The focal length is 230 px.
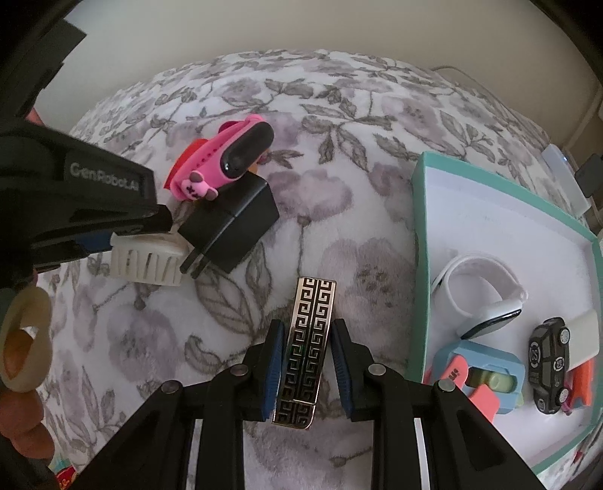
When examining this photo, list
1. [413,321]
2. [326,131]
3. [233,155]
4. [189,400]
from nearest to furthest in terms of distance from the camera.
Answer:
[189,400] → [233,155] → [413,321] → [326,131]

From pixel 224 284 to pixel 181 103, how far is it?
0.276 meters

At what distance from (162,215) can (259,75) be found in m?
0.254

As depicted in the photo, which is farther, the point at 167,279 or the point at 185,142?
the point at 185,142

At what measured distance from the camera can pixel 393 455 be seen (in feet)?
0.131

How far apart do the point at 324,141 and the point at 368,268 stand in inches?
4.27

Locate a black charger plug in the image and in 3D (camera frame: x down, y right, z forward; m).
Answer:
(234, 226), at (-0.020, -0.037, 0.115)

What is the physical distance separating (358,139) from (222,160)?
0.120 meters

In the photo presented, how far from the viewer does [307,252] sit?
0.459 ft

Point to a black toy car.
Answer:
(548, 354)

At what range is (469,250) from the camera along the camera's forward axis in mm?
131

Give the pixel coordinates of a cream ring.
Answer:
[23,339]

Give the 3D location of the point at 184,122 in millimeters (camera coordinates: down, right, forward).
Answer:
(-166, -141, 203)

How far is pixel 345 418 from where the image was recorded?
105 mm

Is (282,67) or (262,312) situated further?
(282,67)

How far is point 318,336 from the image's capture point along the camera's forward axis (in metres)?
0.112

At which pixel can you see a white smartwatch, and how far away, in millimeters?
[475,294], 120 millimeters

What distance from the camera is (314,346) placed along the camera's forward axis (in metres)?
0.111

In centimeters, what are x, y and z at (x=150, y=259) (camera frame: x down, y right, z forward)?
(-0.4, -9.4, 11.8)

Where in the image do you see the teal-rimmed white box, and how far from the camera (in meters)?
(420, 241), 0.118 meters

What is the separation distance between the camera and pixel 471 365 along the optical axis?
0.296 ft

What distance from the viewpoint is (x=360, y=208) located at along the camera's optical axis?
0.488ft
